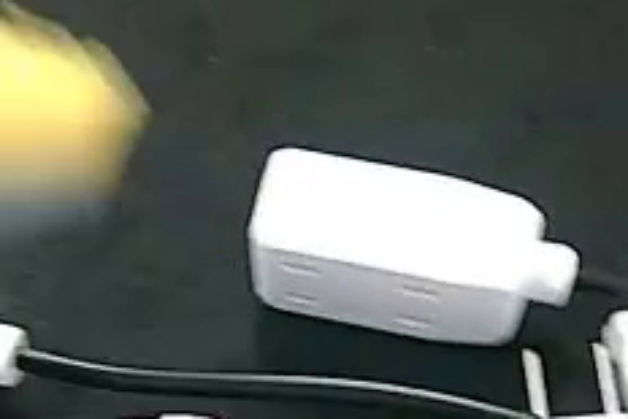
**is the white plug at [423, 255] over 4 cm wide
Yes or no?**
no

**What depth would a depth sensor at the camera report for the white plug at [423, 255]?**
about 20.8 cm

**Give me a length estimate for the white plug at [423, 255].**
about 5.7 cm

